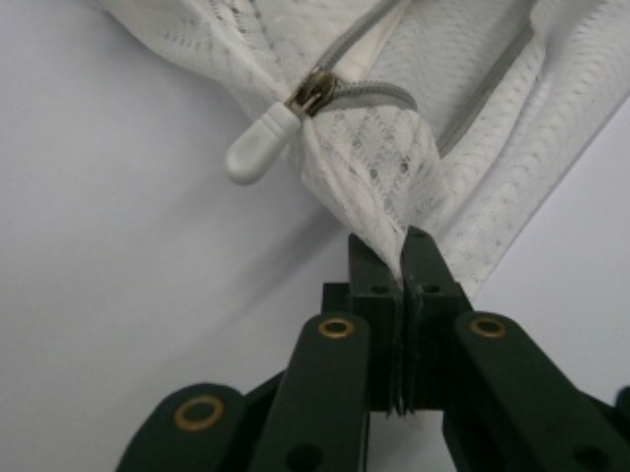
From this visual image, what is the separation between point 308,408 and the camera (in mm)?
55

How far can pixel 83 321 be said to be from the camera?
146 millimetres

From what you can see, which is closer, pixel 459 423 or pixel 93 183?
pixel 459 423

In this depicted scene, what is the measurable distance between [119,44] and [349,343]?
0.166m

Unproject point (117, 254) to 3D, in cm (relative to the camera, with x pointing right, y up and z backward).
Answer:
(-6.9, -0.7, -15.4)

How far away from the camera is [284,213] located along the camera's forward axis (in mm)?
162

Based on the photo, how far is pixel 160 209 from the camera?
0.524ft

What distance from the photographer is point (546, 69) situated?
0.526 ft

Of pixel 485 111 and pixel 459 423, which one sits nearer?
pixel 459 423

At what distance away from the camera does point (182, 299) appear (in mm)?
150

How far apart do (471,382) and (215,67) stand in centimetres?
8.9

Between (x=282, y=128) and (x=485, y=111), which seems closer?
(x=282, y=128)

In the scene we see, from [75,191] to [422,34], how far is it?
0.489ft

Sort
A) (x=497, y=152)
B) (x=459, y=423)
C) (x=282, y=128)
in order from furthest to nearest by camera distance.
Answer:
(x=497, y=152), (x=282, y=128), (x=459, y=423)

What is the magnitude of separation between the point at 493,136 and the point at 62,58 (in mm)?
166

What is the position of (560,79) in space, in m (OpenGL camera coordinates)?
(0.093, 0.060, -0.156)

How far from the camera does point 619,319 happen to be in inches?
5.96

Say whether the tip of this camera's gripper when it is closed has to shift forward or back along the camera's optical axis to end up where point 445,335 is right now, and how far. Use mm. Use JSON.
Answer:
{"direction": "back", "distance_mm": 37}

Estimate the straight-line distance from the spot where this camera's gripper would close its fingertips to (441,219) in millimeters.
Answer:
32

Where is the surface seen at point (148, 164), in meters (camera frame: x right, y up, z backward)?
(-0.062, 0.027, -0.164)

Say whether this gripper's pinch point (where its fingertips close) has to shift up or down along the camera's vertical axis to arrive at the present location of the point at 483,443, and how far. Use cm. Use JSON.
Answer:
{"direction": "down", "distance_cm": 2.6}

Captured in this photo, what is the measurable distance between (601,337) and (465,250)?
67 millimetres

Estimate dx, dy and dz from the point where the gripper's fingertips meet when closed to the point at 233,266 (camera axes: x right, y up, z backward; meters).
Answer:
(-0.045, -0.003, -0.042)

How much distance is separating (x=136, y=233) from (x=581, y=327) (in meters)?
0.165

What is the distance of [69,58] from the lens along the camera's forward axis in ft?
0.567

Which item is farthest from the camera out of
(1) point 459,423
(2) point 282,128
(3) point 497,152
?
(3) point 497,152

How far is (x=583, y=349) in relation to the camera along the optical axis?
5.80 inches
